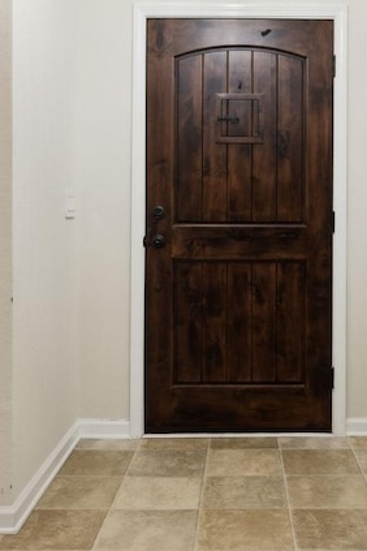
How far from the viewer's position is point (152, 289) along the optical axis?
3.58 metres

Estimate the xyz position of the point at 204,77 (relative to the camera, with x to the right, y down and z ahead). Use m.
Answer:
(0.10, -0.97, 3.45)

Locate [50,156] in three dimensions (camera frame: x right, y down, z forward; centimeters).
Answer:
(-56, -51, 306)

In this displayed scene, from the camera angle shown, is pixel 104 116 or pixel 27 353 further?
pixel 104 116

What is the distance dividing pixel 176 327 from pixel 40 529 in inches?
47.3

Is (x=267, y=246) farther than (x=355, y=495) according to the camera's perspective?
Yes

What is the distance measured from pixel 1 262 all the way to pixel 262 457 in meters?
1.49

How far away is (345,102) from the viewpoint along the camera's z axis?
11.2ft

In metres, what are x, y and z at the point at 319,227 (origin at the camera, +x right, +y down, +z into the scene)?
(0.67, -0.24, 3.50)

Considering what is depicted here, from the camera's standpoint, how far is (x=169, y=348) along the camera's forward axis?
3614 mm

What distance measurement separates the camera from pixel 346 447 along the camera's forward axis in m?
3.42

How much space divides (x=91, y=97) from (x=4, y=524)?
6.34ft

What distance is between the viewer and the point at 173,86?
3.46 metres

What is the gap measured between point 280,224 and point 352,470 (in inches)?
46.1

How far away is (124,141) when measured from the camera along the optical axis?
11.6 ft

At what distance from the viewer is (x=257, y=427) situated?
3.63 meters

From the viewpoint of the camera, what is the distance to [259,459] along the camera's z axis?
130 inches

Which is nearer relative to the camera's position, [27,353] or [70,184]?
[27,353]

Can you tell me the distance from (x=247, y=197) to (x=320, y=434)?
1.22m

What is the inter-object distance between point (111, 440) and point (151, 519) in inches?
36.2

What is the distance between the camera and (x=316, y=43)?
339 centimetres
